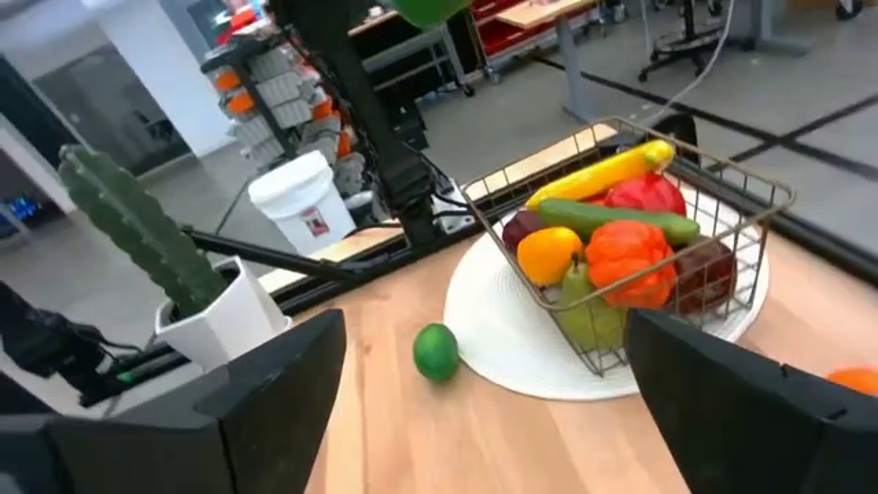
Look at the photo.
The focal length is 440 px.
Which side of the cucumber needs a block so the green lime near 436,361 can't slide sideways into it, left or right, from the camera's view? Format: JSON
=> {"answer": "left"}
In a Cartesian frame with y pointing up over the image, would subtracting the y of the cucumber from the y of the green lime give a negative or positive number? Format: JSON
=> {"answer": "negative"}
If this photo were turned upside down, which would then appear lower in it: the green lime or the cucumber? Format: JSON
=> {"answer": "the cucumber"}
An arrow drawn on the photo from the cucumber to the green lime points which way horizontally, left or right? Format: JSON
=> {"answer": "left"}
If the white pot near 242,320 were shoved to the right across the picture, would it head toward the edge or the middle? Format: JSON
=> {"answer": "the middle"}
